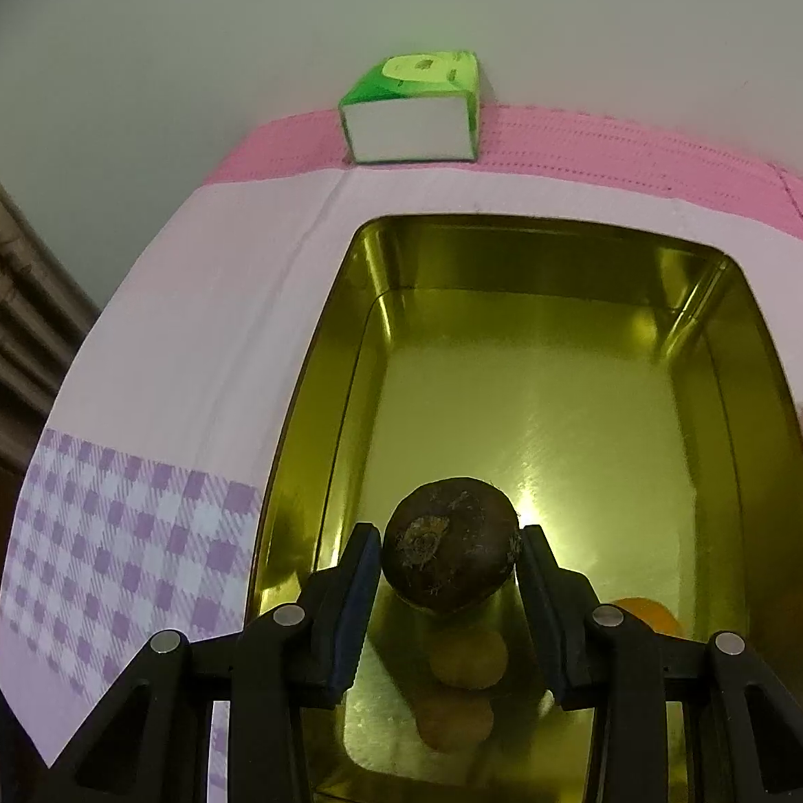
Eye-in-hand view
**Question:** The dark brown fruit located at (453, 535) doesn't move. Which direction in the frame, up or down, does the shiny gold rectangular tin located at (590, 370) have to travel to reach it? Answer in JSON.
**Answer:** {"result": "down"}

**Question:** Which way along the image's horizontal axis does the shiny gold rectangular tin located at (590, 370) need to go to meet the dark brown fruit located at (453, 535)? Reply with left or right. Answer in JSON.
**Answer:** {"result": "left"}

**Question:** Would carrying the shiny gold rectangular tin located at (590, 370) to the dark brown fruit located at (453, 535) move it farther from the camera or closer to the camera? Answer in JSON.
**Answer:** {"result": "closer"}

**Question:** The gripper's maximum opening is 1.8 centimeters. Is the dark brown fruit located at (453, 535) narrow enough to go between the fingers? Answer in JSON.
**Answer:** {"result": false}

